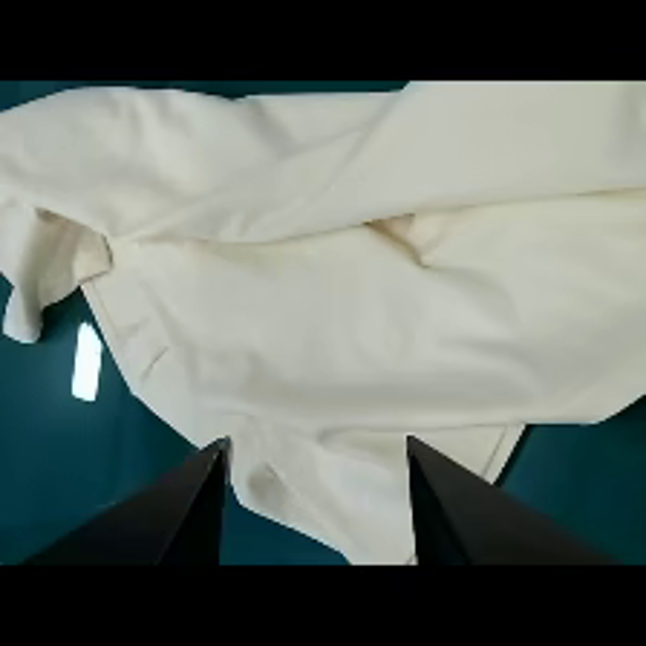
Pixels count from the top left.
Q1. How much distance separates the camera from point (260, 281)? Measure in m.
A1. 0.409

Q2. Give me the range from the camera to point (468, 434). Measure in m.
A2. 0.348

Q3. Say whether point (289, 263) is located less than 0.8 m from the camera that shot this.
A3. yes

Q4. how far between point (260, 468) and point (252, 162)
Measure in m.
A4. 0.186

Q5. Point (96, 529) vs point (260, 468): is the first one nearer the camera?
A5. yes

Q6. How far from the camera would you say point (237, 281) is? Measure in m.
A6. 0.414

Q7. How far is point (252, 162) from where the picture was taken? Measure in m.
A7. 0.390

